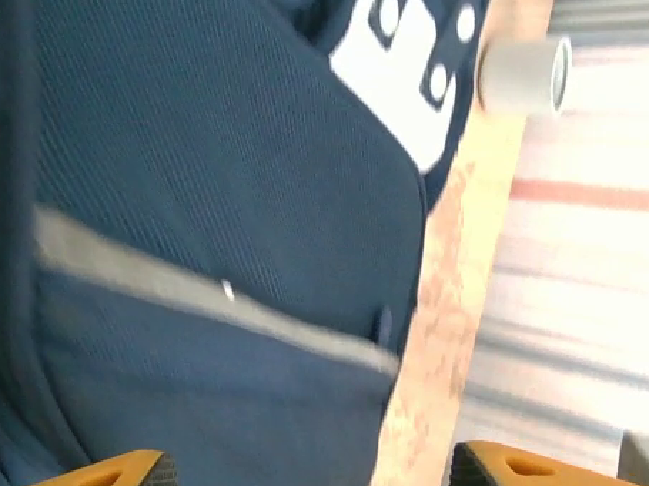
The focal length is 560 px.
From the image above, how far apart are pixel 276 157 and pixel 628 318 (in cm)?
65.8

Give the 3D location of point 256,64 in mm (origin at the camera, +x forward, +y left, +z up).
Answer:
(178, 22, 56)

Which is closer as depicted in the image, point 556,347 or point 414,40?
point 414,40

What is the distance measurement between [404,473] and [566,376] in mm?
274

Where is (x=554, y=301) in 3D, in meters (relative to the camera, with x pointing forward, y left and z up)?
(0.750, -0.307, -0.079)

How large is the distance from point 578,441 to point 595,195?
1.051 ft

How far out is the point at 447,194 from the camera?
1.827ft

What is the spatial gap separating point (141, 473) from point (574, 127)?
0.826 meters

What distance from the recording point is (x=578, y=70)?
80.3 centimetres

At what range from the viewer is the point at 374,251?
25.7cm

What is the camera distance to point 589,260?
74.1 centimetres

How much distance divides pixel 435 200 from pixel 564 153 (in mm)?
532

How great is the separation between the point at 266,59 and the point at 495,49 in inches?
17.96

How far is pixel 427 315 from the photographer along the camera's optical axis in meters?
0.565

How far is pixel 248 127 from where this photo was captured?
0.182m

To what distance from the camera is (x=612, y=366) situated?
0.700 metres

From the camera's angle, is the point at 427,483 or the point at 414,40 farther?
the point at 427,483

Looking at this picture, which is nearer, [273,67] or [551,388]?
[273,67]

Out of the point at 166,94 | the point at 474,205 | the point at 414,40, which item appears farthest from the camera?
the point at 474,205

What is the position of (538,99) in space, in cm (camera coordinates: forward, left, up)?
(55.3, -20.8, 14.0)

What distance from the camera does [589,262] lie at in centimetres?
74.0

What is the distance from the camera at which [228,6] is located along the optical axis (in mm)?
164

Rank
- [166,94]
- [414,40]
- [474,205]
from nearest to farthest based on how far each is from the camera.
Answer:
[166,94]
[414,40]
[474,205]
